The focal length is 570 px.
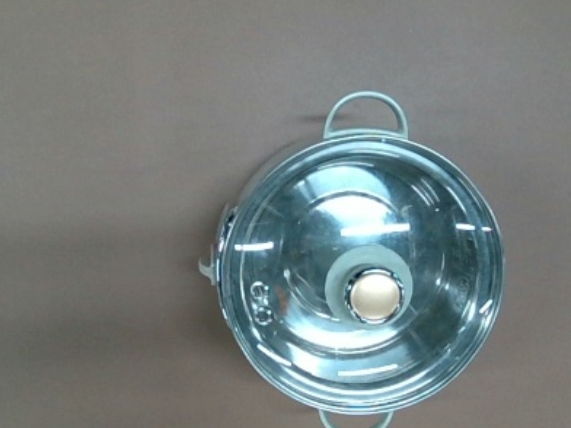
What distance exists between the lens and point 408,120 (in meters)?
0.585

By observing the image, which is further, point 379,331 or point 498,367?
point 498,367

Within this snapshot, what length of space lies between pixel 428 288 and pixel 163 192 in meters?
0.286

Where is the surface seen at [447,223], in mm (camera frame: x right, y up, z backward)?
(151, -9, -517)

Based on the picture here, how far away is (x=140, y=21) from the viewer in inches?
22.43

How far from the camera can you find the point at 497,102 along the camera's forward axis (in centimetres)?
58.4

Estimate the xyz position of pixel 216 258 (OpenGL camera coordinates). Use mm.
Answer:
(-61, -40, -504)

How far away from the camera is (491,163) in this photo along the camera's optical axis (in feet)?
1.941

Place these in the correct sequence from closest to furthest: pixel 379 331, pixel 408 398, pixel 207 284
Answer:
pixel 408 398 → pixel 379 331 → pixel 207 284

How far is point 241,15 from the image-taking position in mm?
571

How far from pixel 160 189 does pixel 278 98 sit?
0.502 ft

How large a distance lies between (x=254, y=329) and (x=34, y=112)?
312 millimetres

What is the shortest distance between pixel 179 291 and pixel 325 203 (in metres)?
0.184

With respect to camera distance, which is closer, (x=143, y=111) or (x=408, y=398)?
(x=408, y=398)

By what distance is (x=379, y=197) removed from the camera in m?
0.555

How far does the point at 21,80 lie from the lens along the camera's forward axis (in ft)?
1.884

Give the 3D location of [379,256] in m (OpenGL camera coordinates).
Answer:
(0.073, -0.034, -0.436)

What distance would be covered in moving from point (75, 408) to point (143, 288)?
15.6 centimetres

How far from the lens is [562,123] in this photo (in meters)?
0.588

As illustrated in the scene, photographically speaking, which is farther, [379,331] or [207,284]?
[207,284]

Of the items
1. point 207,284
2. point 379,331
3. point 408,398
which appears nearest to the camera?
point 408,398

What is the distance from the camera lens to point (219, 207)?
594mm

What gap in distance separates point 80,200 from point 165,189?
0.285ft
